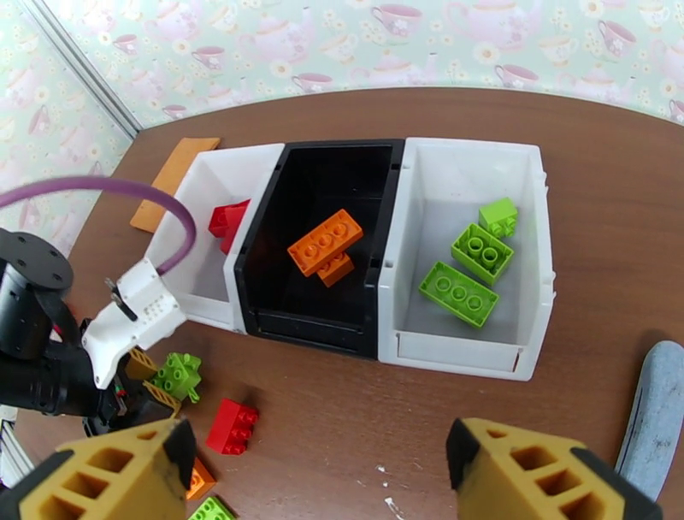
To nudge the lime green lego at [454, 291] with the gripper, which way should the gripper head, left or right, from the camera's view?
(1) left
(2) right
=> 2
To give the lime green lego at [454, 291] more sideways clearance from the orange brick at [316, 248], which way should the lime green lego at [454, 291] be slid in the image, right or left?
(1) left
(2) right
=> 2
